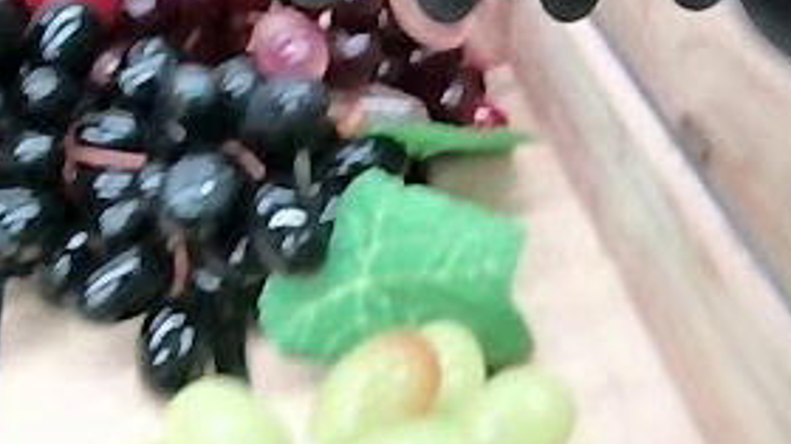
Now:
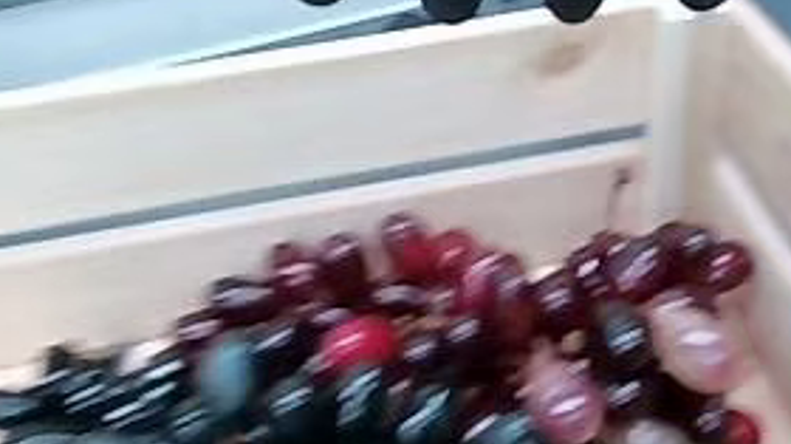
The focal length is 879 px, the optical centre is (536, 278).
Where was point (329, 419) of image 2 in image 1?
[31, 49]
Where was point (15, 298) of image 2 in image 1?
out of view
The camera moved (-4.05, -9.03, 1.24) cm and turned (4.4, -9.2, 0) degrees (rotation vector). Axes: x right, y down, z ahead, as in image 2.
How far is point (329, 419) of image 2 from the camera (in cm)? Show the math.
In image 1: (31, 49)
Lens distortion: small
Corrected for the turn = (31, 49) rotated by (-4.4, 9.2, 0) degrees = (211, 134)
Disparity in y = 134 - 419 = -285 px
Pixels from centre = 134 - 278 = -144 px
Depth = (focal length × move down - pixels from centre × move ahead) / disparity = (879 × (-9.03) - (-144) × 1.24) / (-285) = (-7937.37 - (-178.56)) / (-285) = -7758.81 / (-285) = 27.2 cm
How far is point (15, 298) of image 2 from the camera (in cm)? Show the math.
In image 1: out of view, so can't triangulate
Depth by eye ≈ 33.8 cm
